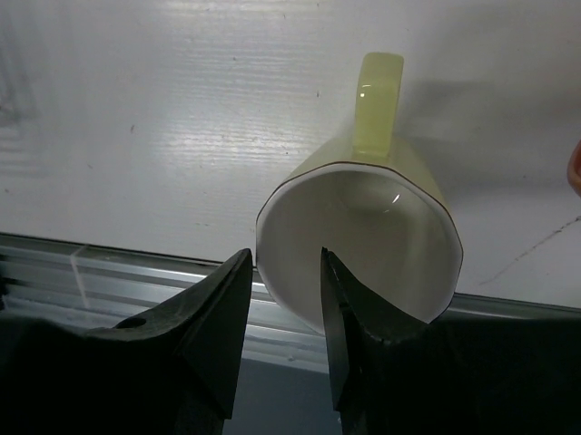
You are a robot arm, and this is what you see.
the mug at [364, 199] distance along gripper axis	7.5cm.
the mug at [364, 199] side relative to gripper (left/right)	Right.
